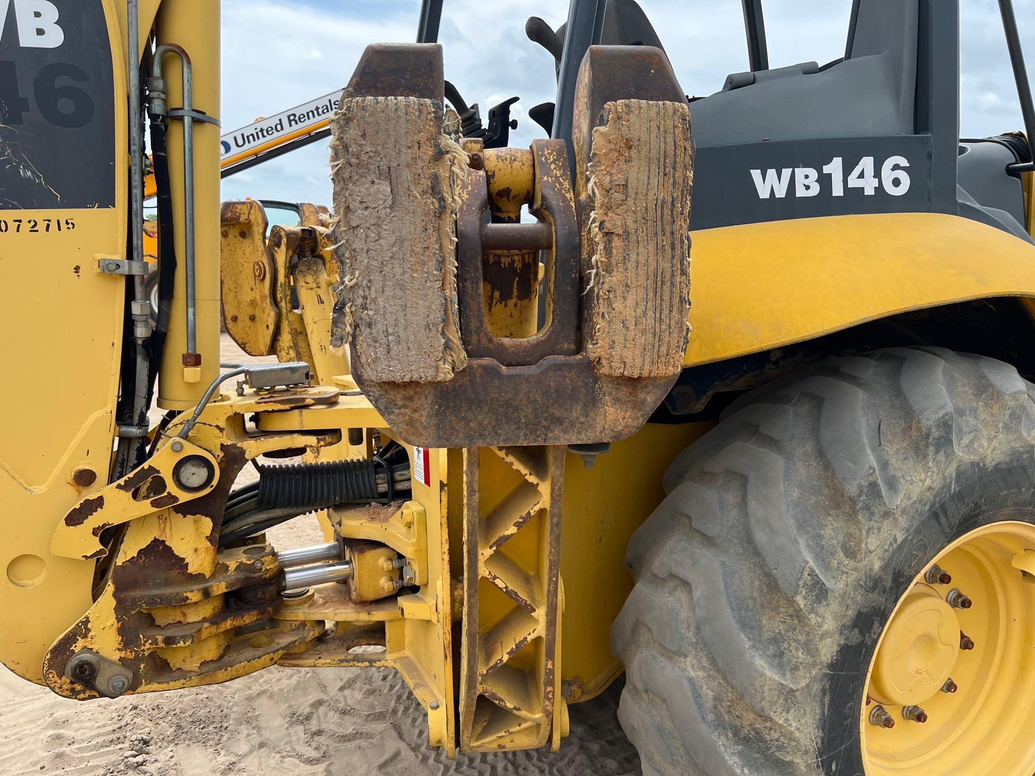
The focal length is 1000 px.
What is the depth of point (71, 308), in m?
1.88
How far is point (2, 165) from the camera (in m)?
1.81
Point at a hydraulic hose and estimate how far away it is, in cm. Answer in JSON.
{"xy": [318, 484], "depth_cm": 223.8}
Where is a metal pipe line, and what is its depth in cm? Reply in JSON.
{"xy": [188, 180], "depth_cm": 195.2}
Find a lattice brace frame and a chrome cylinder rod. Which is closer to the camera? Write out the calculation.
Lattice brace frame: at (509, 595), depth: about 170.0 cm
Chrome cylinder rod: at (315, 574), depth: about 222.0 cm
Depths: 170.0 < 222.0
Closer: lattice brace frame
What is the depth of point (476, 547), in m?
1.65
